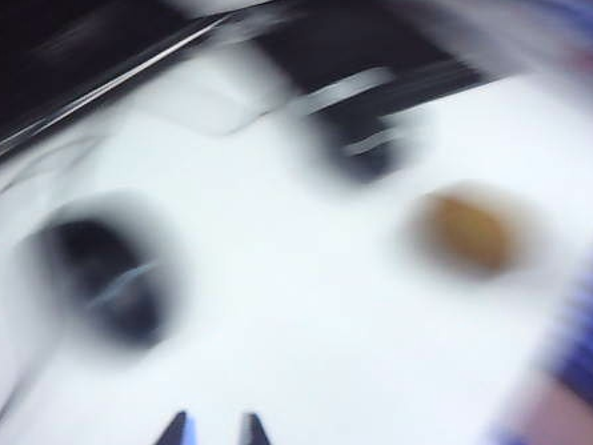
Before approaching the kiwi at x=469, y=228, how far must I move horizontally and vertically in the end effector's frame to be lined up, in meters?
0.139 m right; 0.152 m down.
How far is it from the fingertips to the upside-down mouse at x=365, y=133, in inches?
14.7 in.
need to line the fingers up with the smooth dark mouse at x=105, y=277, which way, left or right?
Left.
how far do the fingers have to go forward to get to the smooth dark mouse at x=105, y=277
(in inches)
8.5 in.
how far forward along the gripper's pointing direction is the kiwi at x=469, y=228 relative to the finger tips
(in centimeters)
28.5 cm.
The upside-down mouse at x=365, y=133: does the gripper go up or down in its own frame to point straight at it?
Down.
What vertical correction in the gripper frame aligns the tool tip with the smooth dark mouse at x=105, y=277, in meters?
0.142 m down.
